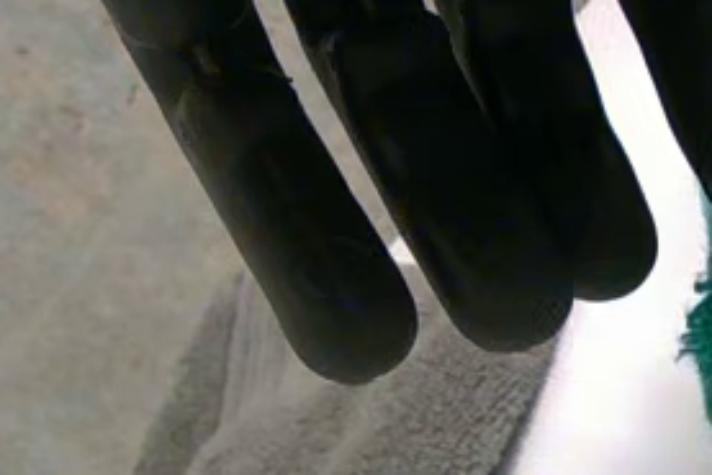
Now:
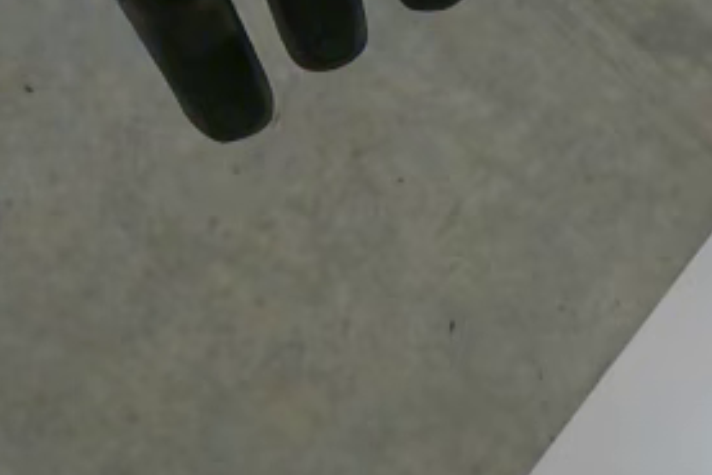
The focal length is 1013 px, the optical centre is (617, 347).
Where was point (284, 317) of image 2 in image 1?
[54, 74]
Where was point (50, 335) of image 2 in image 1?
out of view
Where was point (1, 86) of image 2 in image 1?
out of view
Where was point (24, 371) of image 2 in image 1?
out of view
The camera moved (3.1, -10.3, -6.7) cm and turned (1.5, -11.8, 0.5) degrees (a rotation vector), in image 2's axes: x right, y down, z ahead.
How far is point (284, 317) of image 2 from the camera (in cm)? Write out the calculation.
Match in image 1: (54, 74)
Lens distortion: small
Corrected for the turn = (54, 74) rotated by (-1.5, 11.8, -0.5) degrees = (303, 128)
Shift in y = 128 - 317 = -189 px
Pixels from centre = 128 - 347 = -219 px
Depth = (focal length * move down - pixels from centre * move ahead) / shift = (1013 * (-10.3) - (-219) * (-6.7)) / (-189) = (-10433.9 - 1467.3) / (-189) = -11901.2 / (-189) = 63.0 cm
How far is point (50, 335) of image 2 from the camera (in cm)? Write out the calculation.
Match in image 1: out of view, so can't triangulate
Depth by eye ≈ 58.8 cm
